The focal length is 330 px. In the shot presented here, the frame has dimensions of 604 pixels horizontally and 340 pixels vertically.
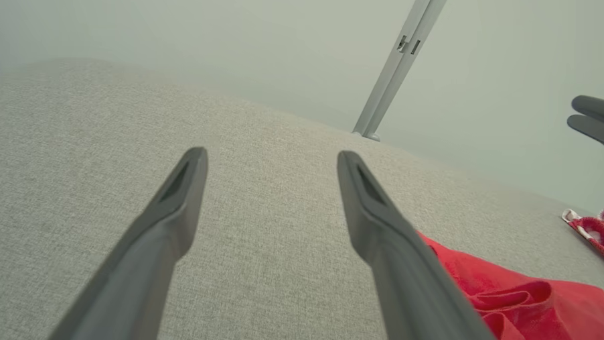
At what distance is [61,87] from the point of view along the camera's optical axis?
34.4 cm

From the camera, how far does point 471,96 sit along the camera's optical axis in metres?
0.840

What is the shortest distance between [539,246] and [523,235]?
1.9cm

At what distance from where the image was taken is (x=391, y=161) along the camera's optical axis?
47.4 cm

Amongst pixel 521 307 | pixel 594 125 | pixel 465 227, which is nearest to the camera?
pixel 594 125

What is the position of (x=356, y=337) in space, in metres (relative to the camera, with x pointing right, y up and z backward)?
(0.036, -0.114, -0.236)

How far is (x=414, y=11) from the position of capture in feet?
2.329

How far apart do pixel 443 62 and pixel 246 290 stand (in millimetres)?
747

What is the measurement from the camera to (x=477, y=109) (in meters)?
0.860

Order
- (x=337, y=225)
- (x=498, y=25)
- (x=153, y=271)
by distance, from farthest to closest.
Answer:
(x=498, y=25) → (x=337, y=225) → (x=153, y=271)

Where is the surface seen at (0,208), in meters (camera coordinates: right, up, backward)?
(-0.211, -0.028, -0.204)

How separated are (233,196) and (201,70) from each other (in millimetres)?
551

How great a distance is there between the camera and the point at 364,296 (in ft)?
0.861

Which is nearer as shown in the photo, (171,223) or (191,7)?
(171,223)

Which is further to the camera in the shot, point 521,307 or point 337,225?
point 337,225

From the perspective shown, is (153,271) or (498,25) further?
(498,25)

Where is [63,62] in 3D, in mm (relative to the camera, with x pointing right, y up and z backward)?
(-337, 152, -412)

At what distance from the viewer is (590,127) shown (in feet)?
0.709

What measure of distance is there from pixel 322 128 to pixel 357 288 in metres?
0.269

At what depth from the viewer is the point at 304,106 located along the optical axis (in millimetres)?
813

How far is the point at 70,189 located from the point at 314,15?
61.7cm

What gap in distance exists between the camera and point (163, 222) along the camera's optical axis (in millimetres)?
70

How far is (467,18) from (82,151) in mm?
795
